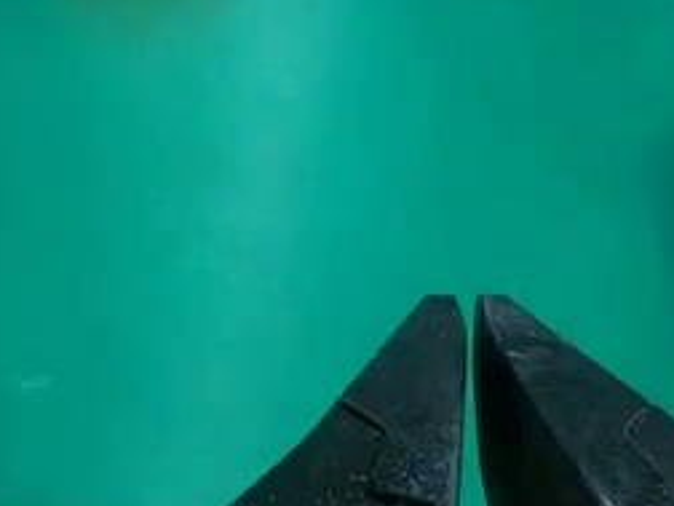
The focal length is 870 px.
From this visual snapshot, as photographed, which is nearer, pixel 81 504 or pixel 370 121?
pixel 81 504

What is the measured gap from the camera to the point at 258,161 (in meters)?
0.35

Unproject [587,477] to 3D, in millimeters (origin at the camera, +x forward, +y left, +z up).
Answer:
(66, -19, -17)

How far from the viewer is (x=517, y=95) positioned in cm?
37.7

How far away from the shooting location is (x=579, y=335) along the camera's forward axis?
309 mm

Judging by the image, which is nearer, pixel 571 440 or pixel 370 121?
pixel 571 440

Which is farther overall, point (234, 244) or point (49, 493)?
point (234, 244)

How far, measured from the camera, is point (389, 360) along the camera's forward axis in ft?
0.28

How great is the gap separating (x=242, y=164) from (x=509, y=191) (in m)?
0.11

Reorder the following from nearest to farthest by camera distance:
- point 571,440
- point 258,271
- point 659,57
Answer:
point 571,440
point 258,271
point 659,57

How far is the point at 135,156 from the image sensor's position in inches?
13.96

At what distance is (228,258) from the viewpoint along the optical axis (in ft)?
1.07

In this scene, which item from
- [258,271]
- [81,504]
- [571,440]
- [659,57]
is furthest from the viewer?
[659,57]

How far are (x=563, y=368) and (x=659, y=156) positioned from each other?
300 millimetres

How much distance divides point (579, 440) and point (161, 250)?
0.893 feet

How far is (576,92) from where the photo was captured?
0.38 metres

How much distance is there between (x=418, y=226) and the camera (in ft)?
1.10

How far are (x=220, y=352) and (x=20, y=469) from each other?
7.0cm

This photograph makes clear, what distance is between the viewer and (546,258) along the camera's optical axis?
0.33m

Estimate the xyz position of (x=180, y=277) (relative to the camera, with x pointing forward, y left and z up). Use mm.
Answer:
(323, 55, -8)

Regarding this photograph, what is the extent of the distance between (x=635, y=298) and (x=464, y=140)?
0.10m

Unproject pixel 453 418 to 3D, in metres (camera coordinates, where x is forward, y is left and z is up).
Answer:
(0.075, -0.010, -0.014)

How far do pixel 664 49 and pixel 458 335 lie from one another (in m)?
0.35
